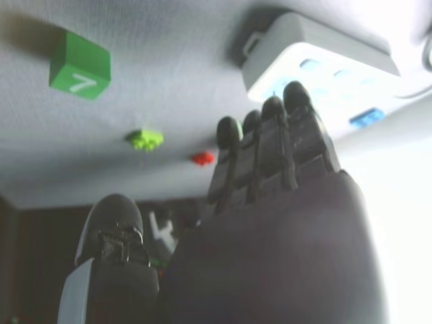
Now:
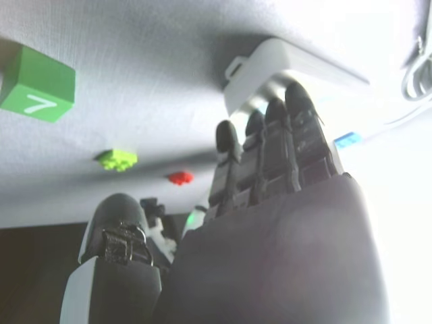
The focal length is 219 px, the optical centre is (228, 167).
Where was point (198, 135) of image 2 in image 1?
[218, 114]
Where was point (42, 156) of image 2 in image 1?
[80, 136]
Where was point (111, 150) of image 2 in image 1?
[139, 130]
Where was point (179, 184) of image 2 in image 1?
[202, 164]
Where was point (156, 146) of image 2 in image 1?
[180, 126]
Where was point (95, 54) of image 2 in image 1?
[126, 36]
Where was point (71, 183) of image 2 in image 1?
[105, 163]
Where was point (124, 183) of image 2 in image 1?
[151, 163]
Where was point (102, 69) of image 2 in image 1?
[133, 51]
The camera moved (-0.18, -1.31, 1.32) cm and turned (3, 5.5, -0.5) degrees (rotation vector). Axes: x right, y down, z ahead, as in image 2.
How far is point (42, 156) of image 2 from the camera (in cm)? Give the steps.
Match in image 1: (80, 136)
Lens distortion: small
Without the rotation = (80, 136) rotated by (-3, -5.5, 0.5) degrees = (49, 144)
Parallax in y = 144 - 156 = -12 px
Pixels from centre = 144 - 167 = -23 px
Depth = (focal length * move down - pixels from centre * move ahead) / parallax = (219 * (-1.31) - (-23) * 1.32) / (-12) = (-286.89 - (-30.36)) / (-12) = -256.53 / (-12) = 21.4 cm
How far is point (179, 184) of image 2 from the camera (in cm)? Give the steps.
Match in image 1: (202, 164)
Lens distortion: small
Without the rotation = (202, 164) rotated by (-3, -5.5, 0.5) degrees = (180, 175)
Parallax in y = 175 - 184 = -9 px, too small to triangulate
Depth by eye: about 37.0 cm
